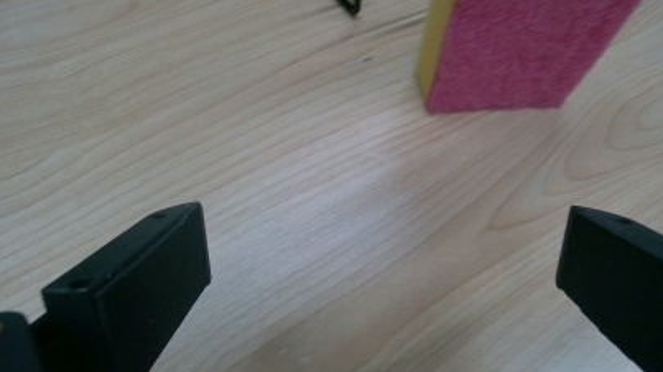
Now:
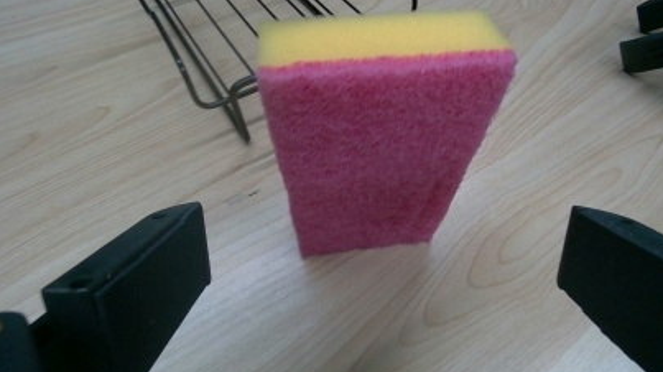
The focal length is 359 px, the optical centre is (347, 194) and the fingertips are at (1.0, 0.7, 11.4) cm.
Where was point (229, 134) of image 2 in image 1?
[334, 9]
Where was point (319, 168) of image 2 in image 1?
out of view
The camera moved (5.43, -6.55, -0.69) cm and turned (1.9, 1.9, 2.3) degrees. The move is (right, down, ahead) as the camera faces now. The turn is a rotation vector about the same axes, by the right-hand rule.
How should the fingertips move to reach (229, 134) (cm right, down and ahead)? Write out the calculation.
Match in image 1: (334, 9)
Lens distortion: small
With the camera's turn undone = (334, 9) rotated by (-1.9, -1.9, -2.3) degrees = (315, 24)
Shift in y = 24 - 134 = -110 px
Pixels from centre = 24 - 194 = -170 px
Depth = (focal length · move down - pixels from centre · move ahead) / shift = (359 · (-6.55) - (-170) · (-0.69)) / (-110) = (-2351.45 - 117.3) / (-110) = -2468.75 / (-110) = 22.4 cm
Right of the camera = (x - centre x) · depth / focal length = (229 - 347) · 22.4 / 359 = -7.4 cm
Down from the camera = (y - centre y) · depth / focal length = (134 - 194) · 22.4 / 359 = -3.7 cm
From the fingertips = (right, down, depth) - fingertips = (-7.4, -3.7, 22.4) - (1.0, 0.7, 11.4) = (-8.4, -4.4, 11.0) cm
Between the fingers? no
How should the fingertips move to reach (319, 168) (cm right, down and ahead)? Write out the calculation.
Match in image 1: out of view, so can't triangulate
Depth ≈ 11.7 cm
Right of the camera = (x - centre x) · depth / focal length = (319 - 347) · 11.7 / 359 = -0.9 cm
Down from the camera = (y - centre y) · depth / focal length = (168 - 194) · 11.7 / 359 = -0.8 cm
From the fingertips = (right, down, depth) - fingertips = (-0.9, -0.8, 11.7) - (1.0, 0.7, 11.4) = (-1.9, -1.5, 0.3) cm
Between the fingers? maybe
